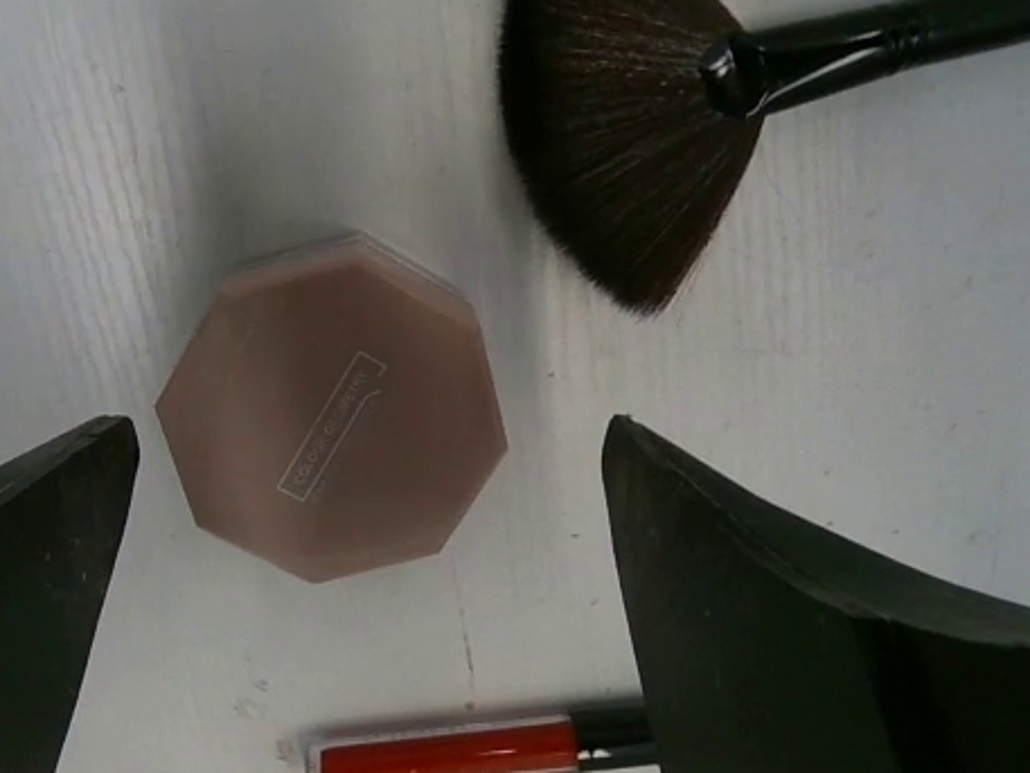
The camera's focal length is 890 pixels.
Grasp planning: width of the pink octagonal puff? 62 mm.
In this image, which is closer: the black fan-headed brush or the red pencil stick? The black fan-headed brush.
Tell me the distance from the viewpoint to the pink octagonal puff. 169 mm.
